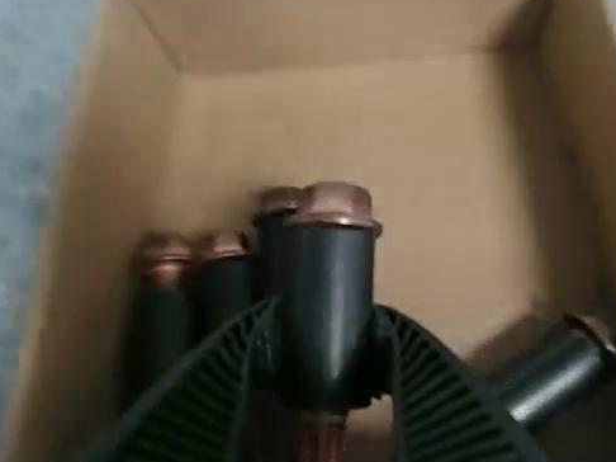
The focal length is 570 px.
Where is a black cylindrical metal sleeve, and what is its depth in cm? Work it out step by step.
Location: (331, 273)
Edge pixels: (321, 411), (333, 225)
Apparent size = sqrt((333 - 321)^2 + (411 - 225)^2) = 186 px
Real size ≈ 3.7 cm
Distance from the camera = focal length * real size / apparent size = 570 * 3.7 / 186 = 11.3 cm
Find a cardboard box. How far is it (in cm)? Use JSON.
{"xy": [463, 80], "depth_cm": 21.7}
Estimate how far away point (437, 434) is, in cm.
8.8
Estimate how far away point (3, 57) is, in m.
0.24
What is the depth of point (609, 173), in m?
0.17
